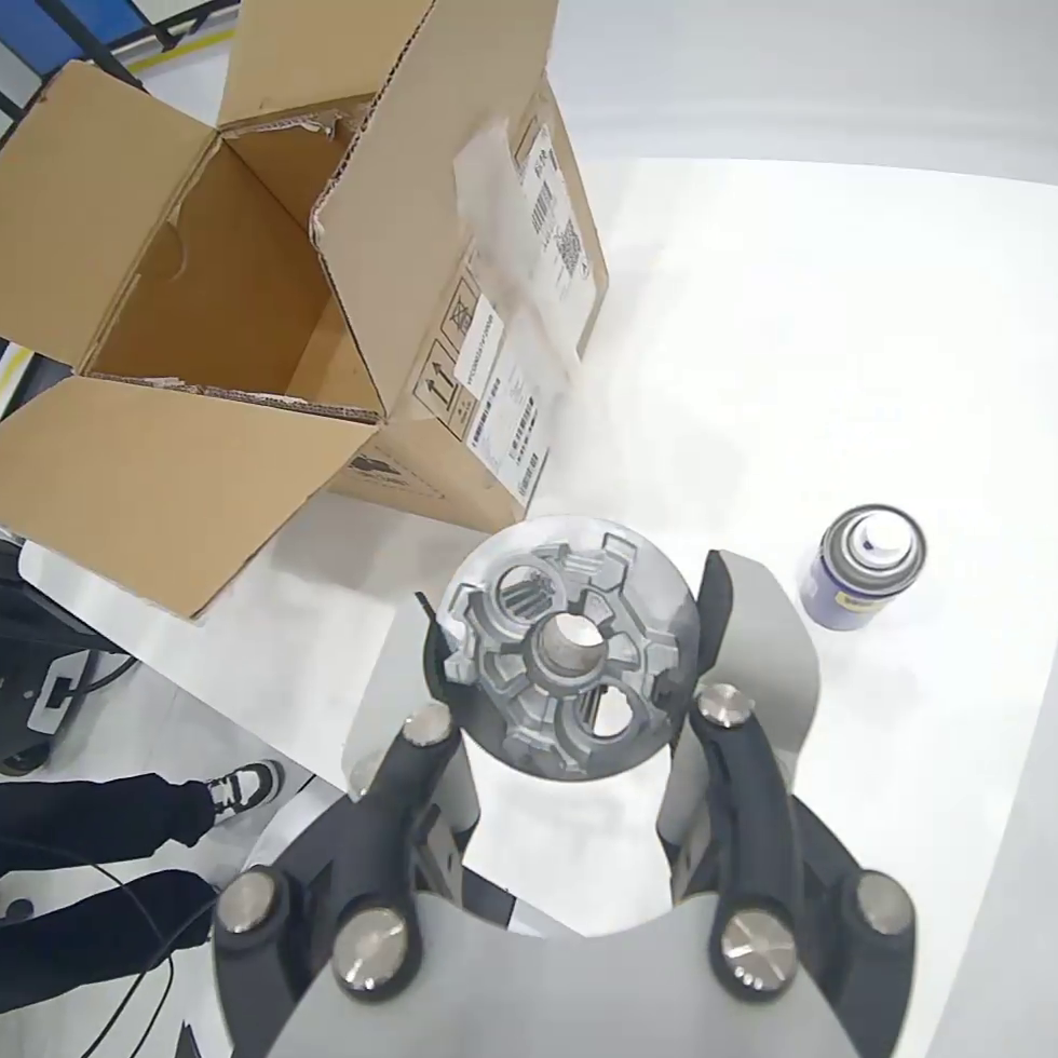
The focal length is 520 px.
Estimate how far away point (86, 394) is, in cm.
30.6
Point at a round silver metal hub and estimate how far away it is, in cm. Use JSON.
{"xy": [567, 661], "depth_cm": 10.6}
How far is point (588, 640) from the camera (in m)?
0.107
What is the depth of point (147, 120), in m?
0.369
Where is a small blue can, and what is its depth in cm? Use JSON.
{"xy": [863, 568], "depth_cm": 23.3}
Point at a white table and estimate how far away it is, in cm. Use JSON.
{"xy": [830, 323], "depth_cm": 36.9}
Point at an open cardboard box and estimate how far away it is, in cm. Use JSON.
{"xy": [239, 323], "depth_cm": 45.1}
